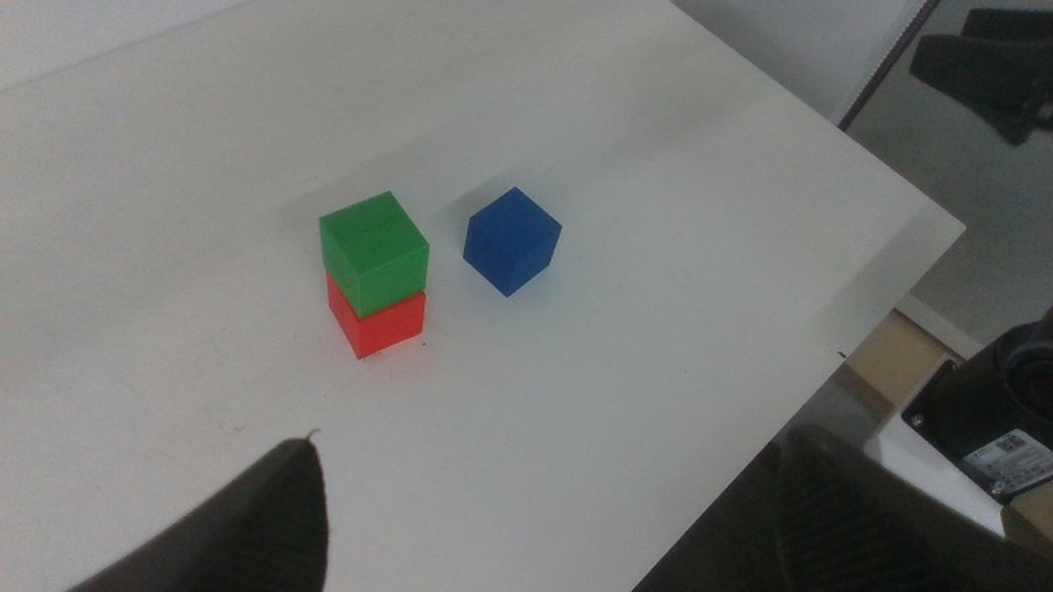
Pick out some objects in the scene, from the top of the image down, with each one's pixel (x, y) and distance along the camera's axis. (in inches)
- blue cube: [512, 239]; 21.0 in
- green cube: [375, 255]; 17.5 in
- red cube: [394, 324]; 20.0 in

